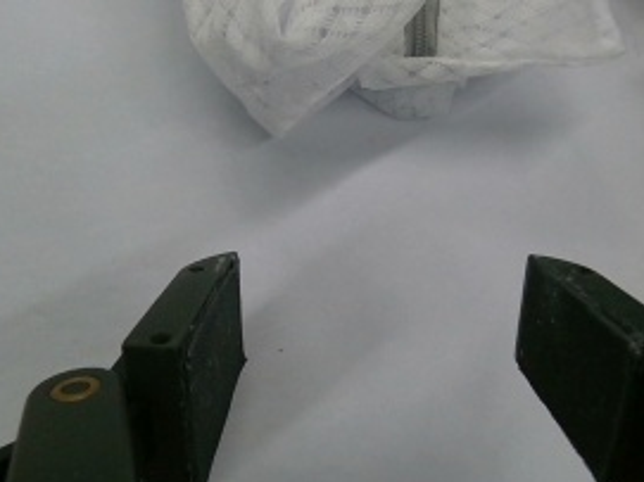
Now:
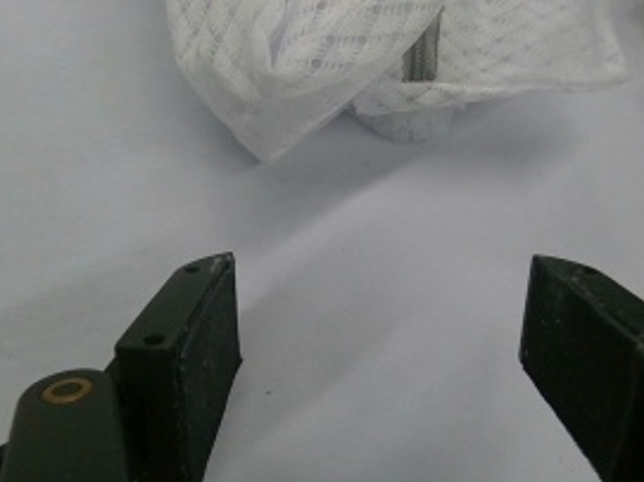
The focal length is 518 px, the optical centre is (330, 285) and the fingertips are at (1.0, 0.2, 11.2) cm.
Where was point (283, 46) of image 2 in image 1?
[291, 17]
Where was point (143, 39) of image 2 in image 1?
[158, 23]
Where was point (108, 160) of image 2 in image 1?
[126, 136]
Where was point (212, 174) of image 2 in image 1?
[224, 150]
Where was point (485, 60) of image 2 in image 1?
[484, 35]
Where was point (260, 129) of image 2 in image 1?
[270, 100]
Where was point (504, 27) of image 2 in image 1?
[502, 4]
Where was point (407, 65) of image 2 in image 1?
[409, 41]
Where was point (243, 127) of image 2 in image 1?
[254, 98]
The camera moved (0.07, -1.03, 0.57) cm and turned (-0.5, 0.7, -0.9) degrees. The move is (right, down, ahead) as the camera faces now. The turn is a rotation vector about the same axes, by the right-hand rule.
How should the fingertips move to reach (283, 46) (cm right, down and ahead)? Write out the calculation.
Same point in image 1: (291, 17)
Lens distortion: small
With the camera's turn undone = (291, 17) rotated by (0.5, -0.7, 0.9) degrees = (289, 10)
Shift in y = 10 − 46 = -36 px
Pixels from centre = 10 − 285 = -275 px
Depth = (focal length × move down − pixels from centre × move ahead) ÷ shift = (518 × (-1.03) − (-275) × 0.57) ÷ (-36) = (-533.54 − (-156.75)) ÷ (-36) = -376.79 ÷ (-36) = 10.5 cm
Right of the camera = (x − centre x) × depth ÷ focal length = (283 − 330) × 10.5 ÷ 518 = -1.0 cm
Down from the camera = (y − centre y) × depth ÷ focal length = (46 − 285) × 10.5 ÷ 518 = -4.8 cm
Offset = (right, down, depth) − fingertips = (-1.0, -4.8, 10.5) − (1.0, 0.2, 11.2) = (-2.0, -5.0, -0.7) cm
Between the fingers? no
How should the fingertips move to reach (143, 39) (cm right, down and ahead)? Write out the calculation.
Same point in image 1: (158, 23)
Lens distortion: small
With the camera's turn undone = (158, 23) rotated by (0.5, -0.7, 0.9) degrees = (154, 13)
Shift in y = 13 − 39 = -26 px
Pixels from centre = 13 − 285 = -272 px
Depth = (focal length × move down − pixels from centre × move ahead) ÷ shift = (518 × (-1.03) − (-272) × 0.57) ÷ (-26) = (-533.54 − (-155.04)) ÷ (-26) = -378.5 ÷ (-26) = 14.6 cm
Right of the camera = (x − centre x) × depth ÷ focal length = (143 − 330) × 14.6 ÷ 518 = -5.3 cm
Down from the camera = (y − centre y) × depth ÷ focal length = (39 − 285) × 14.6 ÷ 518 = -6.9 cm
Offset = (right, down, depth) − fingertips = (-5.3, -6.9, 14.6) − (1.0, 0.2, 11.2) = (-6.3, -7.1, 3.4) cm
Between the fingers? no
